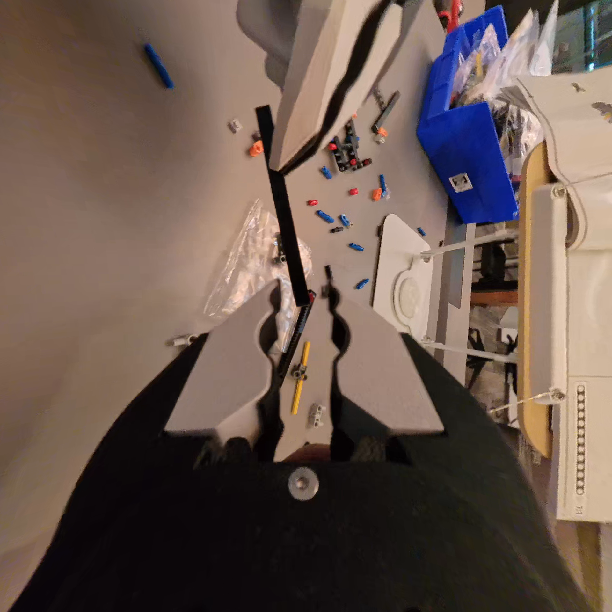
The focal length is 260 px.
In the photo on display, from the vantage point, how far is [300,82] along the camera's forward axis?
0.11m

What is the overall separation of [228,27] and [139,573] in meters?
0.32

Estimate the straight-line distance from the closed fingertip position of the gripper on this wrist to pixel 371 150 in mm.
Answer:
289

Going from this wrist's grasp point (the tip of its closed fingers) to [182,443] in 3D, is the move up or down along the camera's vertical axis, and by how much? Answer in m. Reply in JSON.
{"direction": "down", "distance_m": 0.047}

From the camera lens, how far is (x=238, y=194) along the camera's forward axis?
0.22 meters

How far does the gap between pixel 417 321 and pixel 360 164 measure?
0.839 feet

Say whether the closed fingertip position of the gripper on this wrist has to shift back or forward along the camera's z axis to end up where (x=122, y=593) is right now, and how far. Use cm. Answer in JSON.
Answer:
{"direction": "back", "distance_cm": 11.5}

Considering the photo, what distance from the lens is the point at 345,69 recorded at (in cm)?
11.4

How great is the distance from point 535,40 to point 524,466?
614 millimetres

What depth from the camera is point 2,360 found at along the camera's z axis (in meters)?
0.13

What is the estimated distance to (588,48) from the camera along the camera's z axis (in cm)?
355.0

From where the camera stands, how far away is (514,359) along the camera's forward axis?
27.8cm

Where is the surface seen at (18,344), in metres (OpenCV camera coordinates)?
(-0.149, 0.020, 0.134)

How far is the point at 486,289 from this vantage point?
184.3 cm

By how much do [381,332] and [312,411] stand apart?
0.21 metres

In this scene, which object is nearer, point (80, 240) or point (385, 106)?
point (80, 240)

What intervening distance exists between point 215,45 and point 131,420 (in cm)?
27.5

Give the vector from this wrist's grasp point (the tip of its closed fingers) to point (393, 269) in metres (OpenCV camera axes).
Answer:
(0.129, -0.039, 0.227)

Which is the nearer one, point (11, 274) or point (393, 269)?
point (11, 274)

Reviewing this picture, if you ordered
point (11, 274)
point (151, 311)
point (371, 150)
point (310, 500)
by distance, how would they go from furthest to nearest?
1. point (371, 150)
2. point (151, 311)
3. point (11, 274)
4. point (310, 500)

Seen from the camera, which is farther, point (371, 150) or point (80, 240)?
point (371, 150)

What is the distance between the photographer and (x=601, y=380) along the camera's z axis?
0.24 m

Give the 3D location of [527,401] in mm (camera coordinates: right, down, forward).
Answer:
(221, 95, 257)

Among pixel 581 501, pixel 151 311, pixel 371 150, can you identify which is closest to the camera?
pixel 151 311

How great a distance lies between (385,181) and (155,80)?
0.29 metres

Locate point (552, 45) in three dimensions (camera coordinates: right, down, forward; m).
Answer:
(0.369, -0.390, 0.385)

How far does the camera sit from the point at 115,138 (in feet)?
0.53
